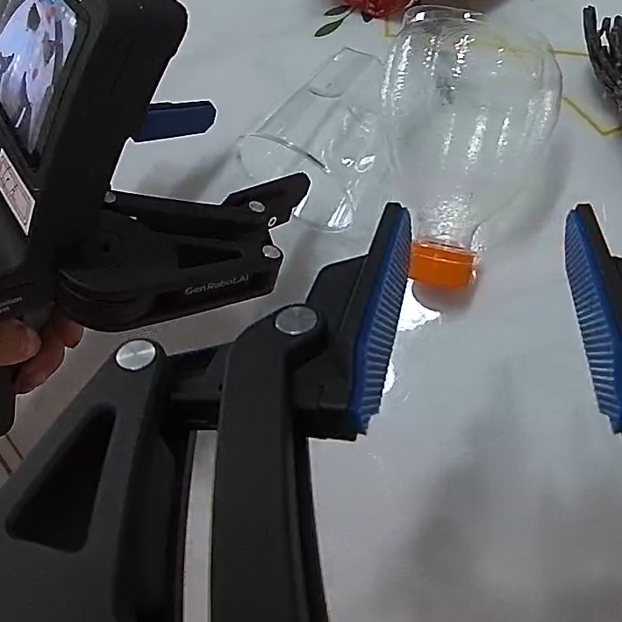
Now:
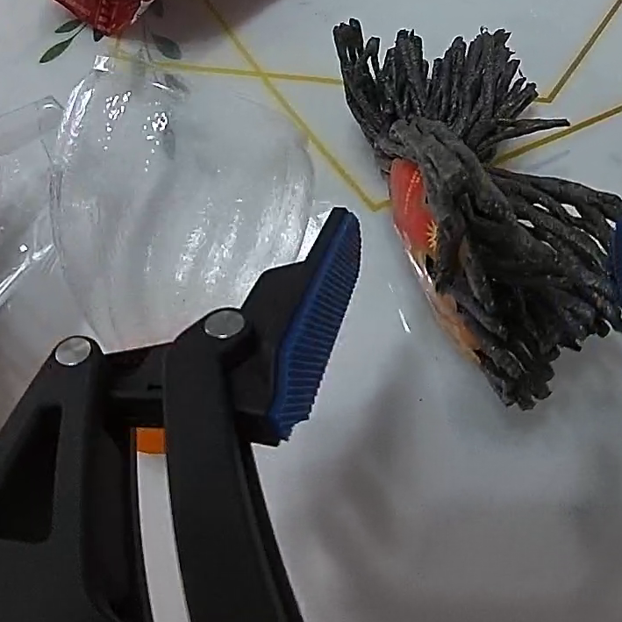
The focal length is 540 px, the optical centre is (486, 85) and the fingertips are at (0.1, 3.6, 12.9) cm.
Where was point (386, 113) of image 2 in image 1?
[618, 66]
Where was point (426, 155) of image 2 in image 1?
out of view
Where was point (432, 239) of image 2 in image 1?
out of view
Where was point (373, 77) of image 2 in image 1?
[606, 44]
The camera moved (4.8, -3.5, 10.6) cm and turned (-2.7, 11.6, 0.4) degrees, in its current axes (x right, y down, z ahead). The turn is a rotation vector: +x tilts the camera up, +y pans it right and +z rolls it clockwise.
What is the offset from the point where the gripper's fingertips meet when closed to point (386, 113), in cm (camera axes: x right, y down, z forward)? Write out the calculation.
Match in image 1: (618, 66)
Lens distortion: small
Without the rotation = (618, 66) rotated by (2.7, -11.6, -0.4) degrees = (506, 41)
Disparity in x = 506 - 386 = 120 px
Pixels from centre = 506 - 486 = 20 px
Depth = (focal length × move right - pixels from centre × move ahead) / disparity = (540 × 4.8 - 20 × 10.6) / 120 = (2592 - 212) / 120 = 2380 / 120 = 19.8 cm
Right of the camera = (x - centre x) × depth / focal length = (386 - 486) × 19.8 / 540 = -3.7 cm
Down from the camera = (y - centre y) × depth / focal length = (113 - 85) × 19.8 / 540 = 1.0 cm
From the fingertips = (right, down, depth) - fingertips = (-3.7, 1.0, 19.8) - (0.1, 3.6, 12.9) = (-3.8, -2.6, 6.9) cm
Between the fingers? no
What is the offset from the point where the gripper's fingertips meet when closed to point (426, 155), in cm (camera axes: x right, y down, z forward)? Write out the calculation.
Match in image 1: out of view, so can't triangulate
Estimated depth ≈ 13.7 cm
Right of the camera = (x - centre x) × depth / focal length = (426 - 486) × 13.7 / 540 = -1.5 cm
Down from the camera = (y - centre y) × depth / focal length = (155 - 85) × 13.7 / 540 = 1.8 cm
From the fingertips = (right, down, depth) - fingertips = (-1.5, 1.8, 13.7) - (0.1, 3.6, 12.9) = (-1.6, -1.8, 0.8) cm
Between the fingers? maybe
